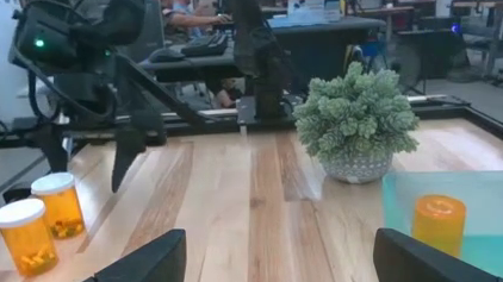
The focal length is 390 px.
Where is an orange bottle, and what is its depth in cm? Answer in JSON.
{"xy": [440, 210], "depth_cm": 31.3}
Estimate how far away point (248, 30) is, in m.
0.66
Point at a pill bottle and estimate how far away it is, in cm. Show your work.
Location: (19, 217)
Edge pixels: (16, 201), (34, 274)
Span in pixels = sqrt((34 - 16)^2 + (274 - 201)^2) = 75 px
Physical span: about 7.4 cm
Depth = focal length * physical span / span in pixels = 390 * 7.4 / 75 = 38.5 cm
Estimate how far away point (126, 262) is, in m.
0.08
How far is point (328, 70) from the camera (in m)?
1.22
